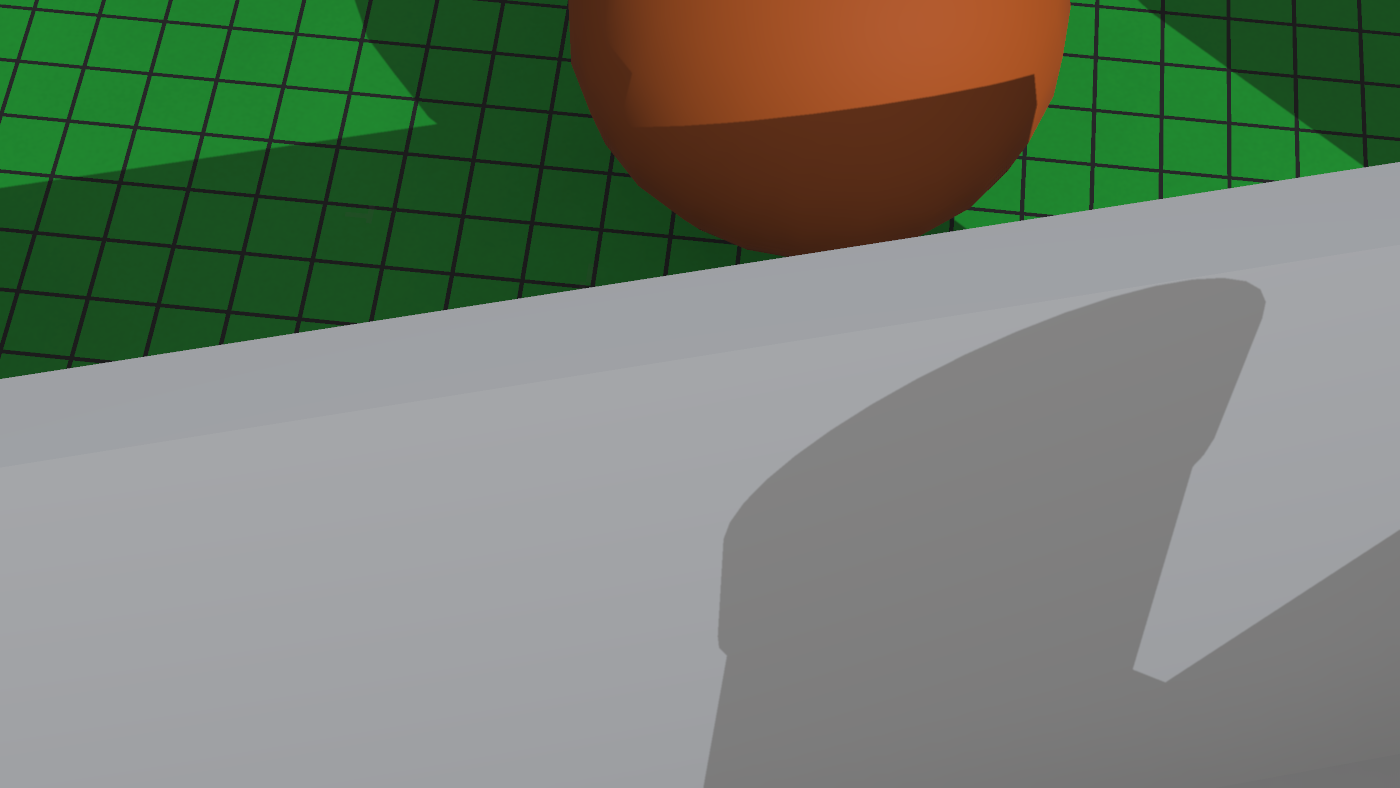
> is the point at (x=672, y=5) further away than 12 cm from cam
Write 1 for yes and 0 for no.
1
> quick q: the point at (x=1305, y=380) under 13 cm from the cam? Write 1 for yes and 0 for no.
0
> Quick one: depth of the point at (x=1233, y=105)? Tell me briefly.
The range from the camera to the point at (x=1233, y=105) is 35.0 cm.
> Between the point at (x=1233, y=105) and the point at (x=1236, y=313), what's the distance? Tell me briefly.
Measured in 3D, the distance from the point at (x=1233, y=105) to the point at (x=1236, y=313) is 16.1 cm.
